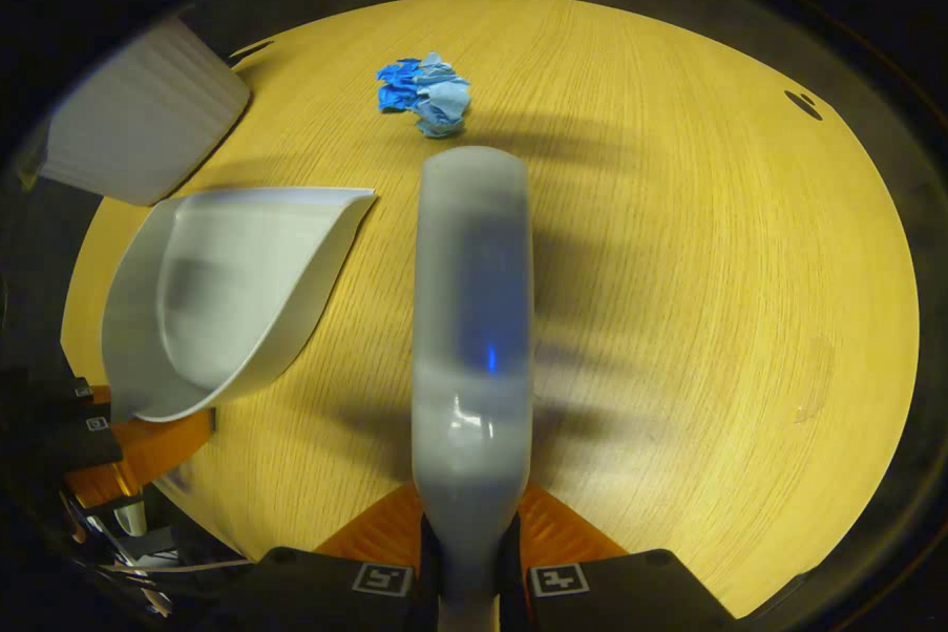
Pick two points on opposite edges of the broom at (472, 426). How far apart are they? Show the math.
True size ≈ 3.5 cm
Edge pixels: (413, 426), (532, 426)
Size in the image = 532 - 413 = 119 px
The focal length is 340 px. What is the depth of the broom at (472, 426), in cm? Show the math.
Distance from the camera = focal length · true size / size in the image = 340 · 3.5 / 119 = 10.0 cm
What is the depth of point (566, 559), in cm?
7.3
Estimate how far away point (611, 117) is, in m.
0.143
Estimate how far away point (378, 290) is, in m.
0.157
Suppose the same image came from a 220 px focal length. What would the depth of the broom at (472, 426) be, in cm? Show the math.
Distance from the camera = focal length · true size / size in the image = 220 · 3.5 / 119 = 6.5 cm
